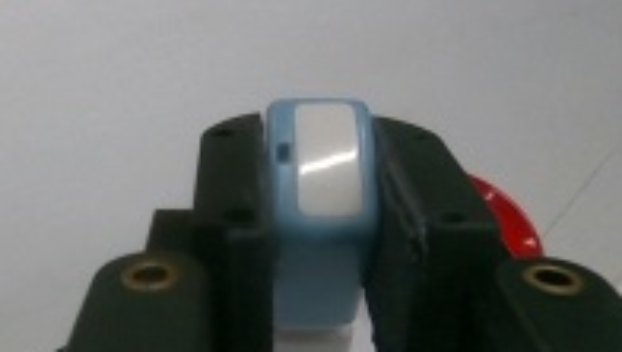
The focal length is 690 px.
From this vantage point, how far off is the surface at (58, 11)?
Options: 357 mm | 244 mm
357 mm
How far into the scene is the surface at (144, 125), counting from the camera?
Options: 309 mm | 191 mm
309 mm
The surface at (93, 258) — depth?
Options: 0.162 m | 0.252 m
0.252 m
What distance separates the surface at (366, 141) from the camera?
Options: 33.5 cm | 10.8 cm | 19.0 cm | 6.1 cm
10.8 cm
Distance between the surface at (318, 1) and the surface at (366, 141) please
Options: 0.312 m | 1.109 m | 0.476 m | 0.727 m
0.312 m
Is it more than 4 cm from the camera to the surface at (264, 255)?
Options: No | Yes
Yes
